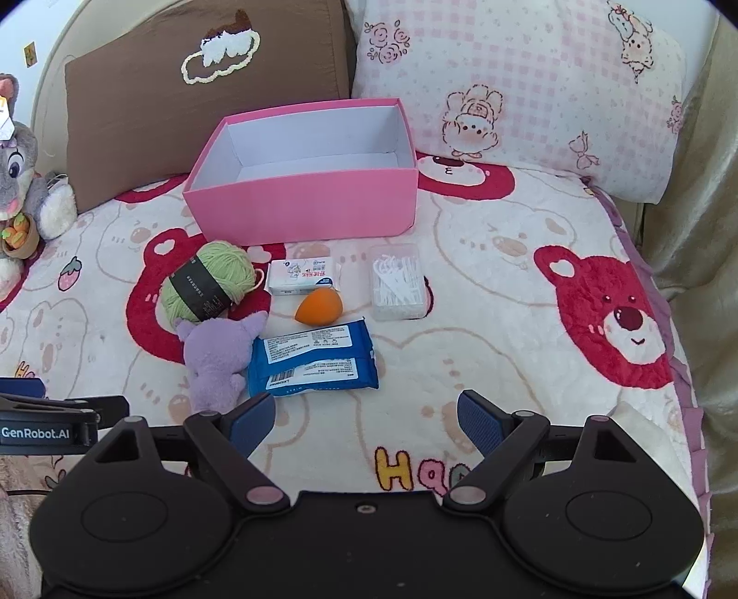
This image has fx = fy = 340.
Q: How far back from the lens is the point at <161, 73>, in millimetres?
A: 372 mm or so.
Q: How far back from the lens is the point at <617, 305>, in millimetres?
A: 344 mm or so.
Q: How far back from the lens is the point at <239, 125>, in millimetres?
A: 436 mm or so.
